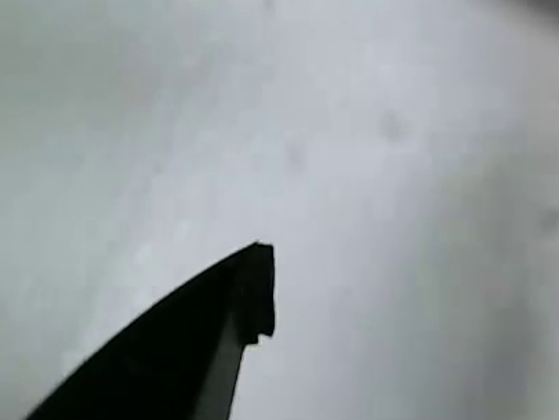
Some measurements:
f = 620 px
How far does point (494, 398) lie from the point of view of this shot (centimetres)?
Roughly 24.3 cm
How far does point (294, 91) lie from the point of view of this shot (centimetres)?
Roughly 25.0 cm
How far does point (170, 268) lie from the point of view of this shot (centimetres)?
Roughly 23.9 cm
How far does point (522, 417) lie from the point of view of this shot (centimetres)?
Roughly 24.3 cm
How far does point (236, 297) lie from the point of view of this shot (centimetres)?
Roughly 11.7 cm
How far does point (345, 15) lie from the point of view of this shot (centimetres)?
Roughly 25.5 cm
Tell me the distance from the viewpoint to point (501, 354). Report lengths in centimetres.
Roughly 24.5 cm
